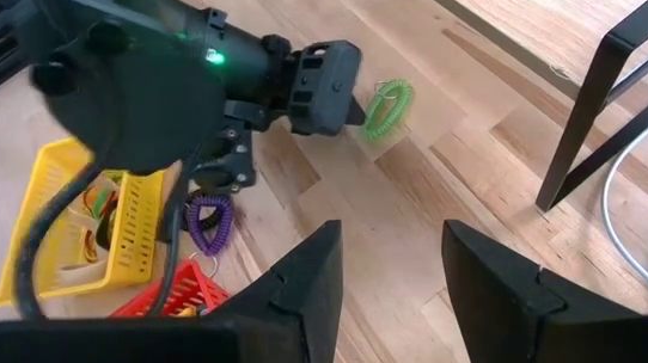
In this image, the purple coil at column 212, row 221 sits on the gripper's left.
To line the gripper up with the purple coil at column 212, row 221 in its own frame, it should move 15 centimetres to the left and 11 centimetres down.
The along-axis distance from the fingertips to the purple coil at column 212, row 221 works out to 22 centimetres.
